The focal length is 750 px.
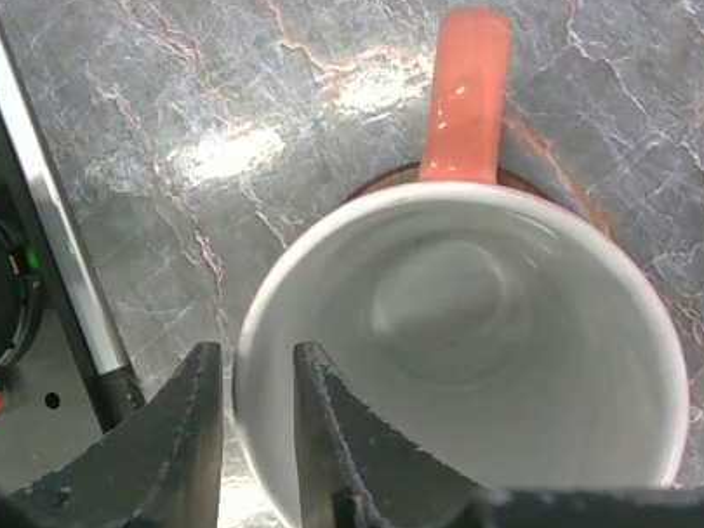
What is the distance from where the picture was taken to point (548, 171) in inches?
9.42

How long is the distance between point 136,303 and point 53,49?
94 mm

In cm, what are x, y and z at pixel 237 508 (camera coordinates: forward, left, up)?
(26.5, 4.1, -8.7)

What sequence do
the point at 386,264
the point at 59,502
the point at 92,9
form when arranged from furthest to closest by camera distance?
the point at 92,9 → the point at 386,264 → the point at 59,502

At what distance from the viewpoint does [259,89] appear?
0.811 feet

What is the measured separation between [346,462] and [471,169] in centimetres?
8.3

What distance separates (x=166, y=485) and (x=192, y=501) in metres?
0.01

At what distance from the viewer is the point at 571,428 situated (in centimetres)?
17.8

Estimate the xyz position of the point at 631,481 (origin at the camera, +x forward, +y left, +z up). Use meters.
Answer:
(0.142, -0.050, -0.040)

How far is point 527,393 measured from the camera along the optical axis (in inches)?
8.23

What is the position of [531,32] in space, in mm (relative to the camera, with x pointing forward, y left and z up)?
(235, -53, 70)

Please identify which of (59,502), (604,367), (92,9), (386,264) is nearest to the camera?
(59,502)

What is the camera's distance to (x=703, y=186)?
235mm

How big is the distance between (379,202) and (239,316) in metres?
0.13

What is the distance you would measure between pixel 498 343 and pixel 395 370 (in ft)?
0.10

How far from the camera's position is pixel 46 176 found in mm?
259

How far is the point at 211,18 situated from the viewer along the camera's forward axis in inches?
9.71

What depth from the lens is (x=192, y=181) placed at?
25.4cm

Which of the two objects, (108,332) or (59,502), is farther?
(108,332)

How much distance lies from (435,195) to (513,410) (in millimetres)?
95

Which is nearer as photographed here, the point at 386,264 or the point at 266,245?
the point at 386,264

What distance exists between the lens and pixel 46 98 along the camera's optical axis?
0.843 feet

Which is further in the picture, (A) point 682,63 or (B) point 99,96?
(B) point 99,96
